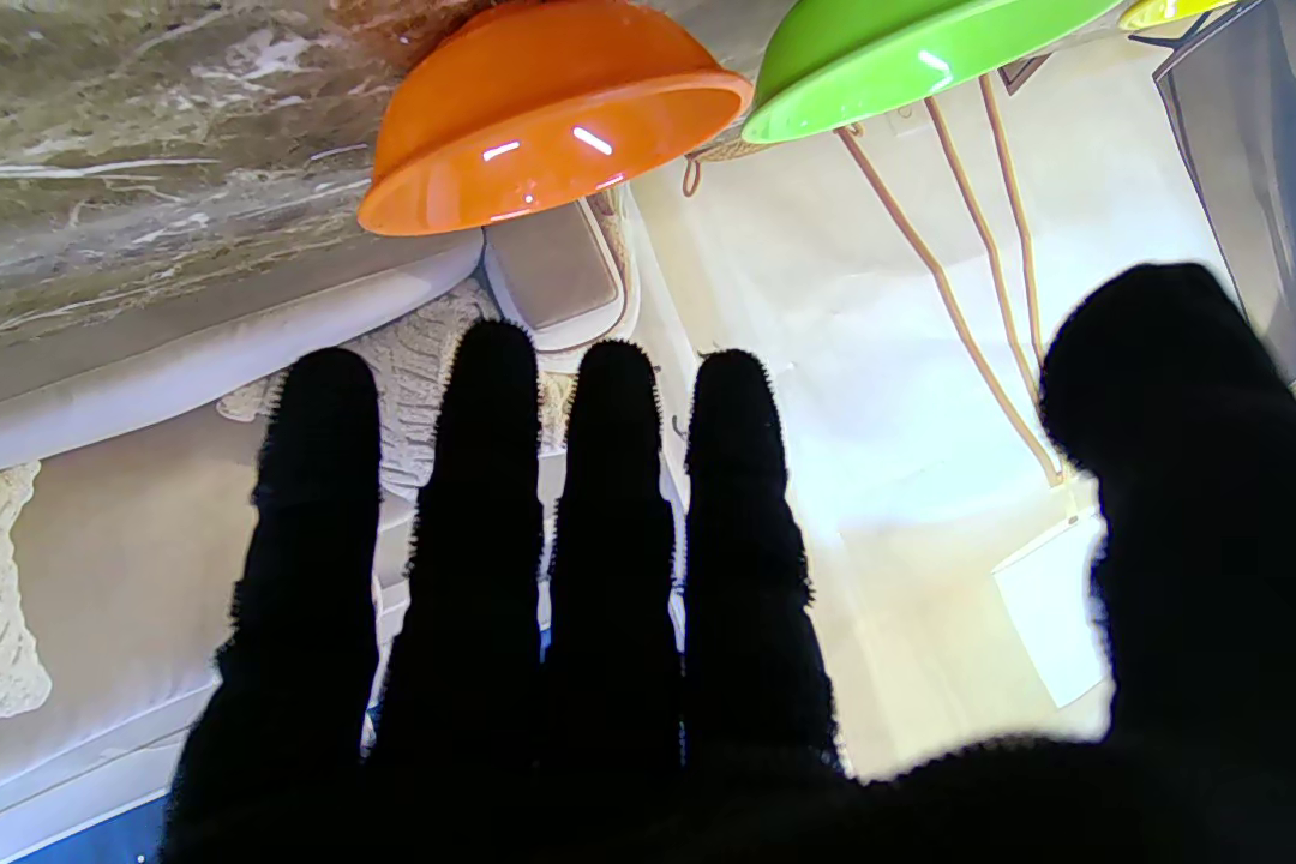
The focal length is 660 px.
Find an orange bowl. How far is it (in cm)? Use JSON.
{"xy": [570, 94], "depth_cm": 17.9}
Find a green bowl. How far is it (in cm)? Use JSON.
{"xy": [863, 55], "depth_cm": 22.1}
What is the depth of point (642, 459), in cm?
10.6
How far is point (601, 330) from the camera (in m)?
0.543
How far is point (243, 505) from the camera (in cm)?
49.9
